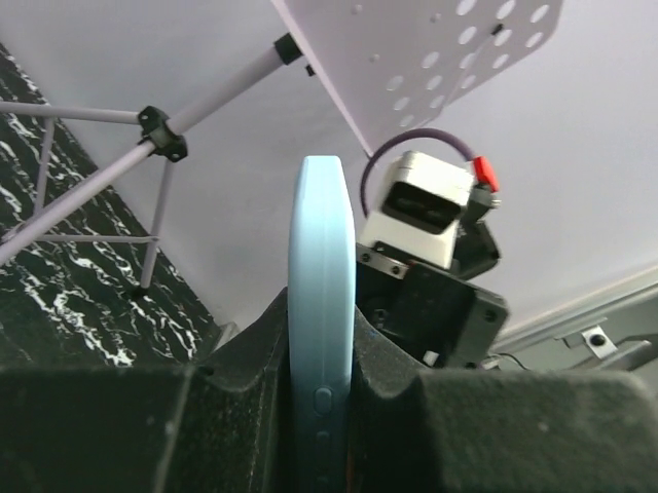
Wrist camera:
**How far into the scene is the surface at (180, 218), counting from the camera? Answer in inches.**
Its depth is about 29.9 in.

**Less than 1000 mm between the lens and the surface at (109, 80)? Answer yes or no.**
yes

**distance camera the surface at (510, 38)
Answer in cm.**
It's 44.8 cm away.

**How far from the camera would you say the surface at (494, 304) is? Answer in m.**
Looks like 0.226 m.

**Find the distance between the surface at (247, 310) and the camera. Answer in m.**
I'd say 0.846 m.

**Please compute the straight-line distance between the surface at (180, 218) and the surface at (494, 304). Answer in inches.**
Somewhere around 25.7 in.

